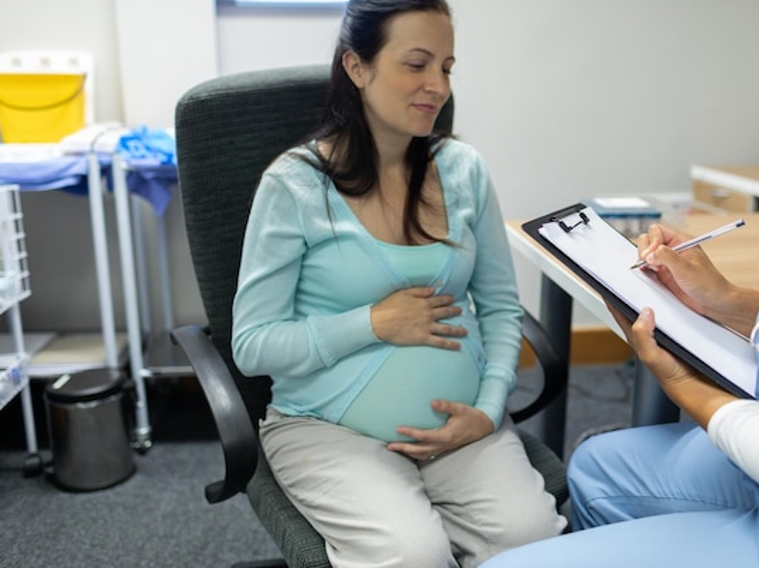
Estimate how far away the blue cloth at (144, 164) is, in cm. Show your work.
Edges: (157, 128), (157, 214)
Physical size ~ 21.6 cm
Size in the image = 214 - 128 = 86 px
Focal length ~ 820 px
Distance = focal length * physical size / size in the image = 820 * 21.6 / 86 = 206.0 cm
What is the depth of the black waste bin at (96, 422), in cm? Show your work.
Edges: (91, 369), (90, 491)
Physical size ~ 30.3 cm
Size in the image = sqrt((91 - 90)**2 + (491 - 369)**2) = 122 px
Distance = focal length * physical size / size in the image = 820 * 30.3 / 122 = 203.7 cm
